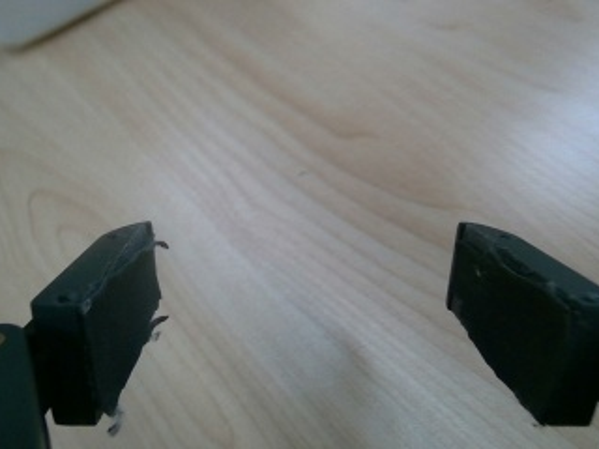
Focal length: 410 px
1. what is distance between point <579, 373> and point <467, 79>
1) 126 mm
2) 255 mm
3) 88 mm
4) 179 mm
4
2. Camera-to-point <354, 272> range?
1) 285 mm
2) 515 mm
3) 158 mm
3
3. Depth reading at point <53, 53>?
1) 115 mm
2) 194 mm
2
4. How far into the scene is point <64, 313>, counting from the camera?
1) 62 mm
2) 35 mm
1
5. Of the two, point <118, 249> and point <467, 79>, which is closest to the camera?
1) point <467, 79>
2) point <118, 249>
2
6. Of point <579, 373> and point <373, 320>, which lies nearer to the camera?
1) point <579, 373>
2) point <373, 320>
1
